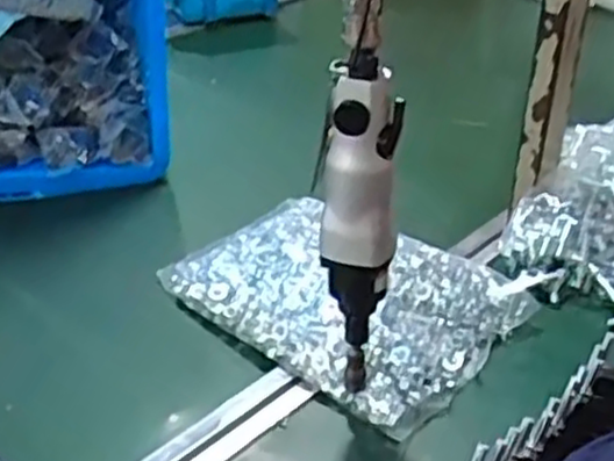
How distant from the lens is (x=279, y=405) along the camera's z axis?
2.223 ft

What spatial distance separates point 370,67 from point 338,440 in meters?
0.281

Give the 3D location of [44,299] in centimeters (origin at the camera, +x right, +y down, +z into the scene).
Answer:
(-22.2, 5.8, 75.3)

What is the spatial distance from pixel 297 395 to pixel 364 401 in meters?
0.057

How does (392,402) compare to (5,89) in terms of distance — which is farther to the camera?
(5,89)

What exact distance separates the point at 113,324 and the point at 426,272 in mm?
268

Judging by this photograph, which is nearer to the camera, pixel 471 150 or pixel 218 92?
pixel 471 150

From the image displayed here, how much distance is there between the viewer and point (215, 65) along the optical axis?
4.167 feet

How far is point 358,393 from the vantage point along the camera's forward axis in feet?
2.159

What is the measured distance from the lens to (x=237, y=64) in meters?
1.281

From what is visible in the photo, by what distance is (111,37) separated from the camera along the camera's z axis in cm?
97.1

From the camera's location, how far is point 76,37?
0.954m

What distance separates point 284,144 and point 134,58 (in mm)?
416

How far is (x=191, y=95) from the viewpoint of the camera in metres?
1.288

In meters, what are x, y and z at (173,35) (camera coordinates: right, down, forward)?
(-0.202, -0.297, 1.342)

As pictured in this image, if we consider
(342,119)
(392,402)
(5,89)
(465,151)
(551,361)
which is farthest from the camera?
(465,151)

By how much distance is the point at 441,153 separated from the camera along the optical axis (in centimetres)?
99.4

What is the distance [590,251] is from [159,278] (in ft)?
1.284

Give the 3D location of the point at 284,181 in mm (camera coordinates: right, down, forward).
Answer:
(-36, -77, 1393)

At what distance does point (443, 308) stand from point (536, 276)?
109mm

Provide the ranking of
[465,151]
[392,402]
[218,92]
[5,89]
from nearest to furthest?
1. [392,402]
2. [5,89]
3. [465,151]
4. [218,92]

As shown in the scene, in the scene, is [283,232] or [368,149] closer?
[368,149]

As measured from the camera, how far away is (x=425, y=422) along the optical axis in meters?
0.659
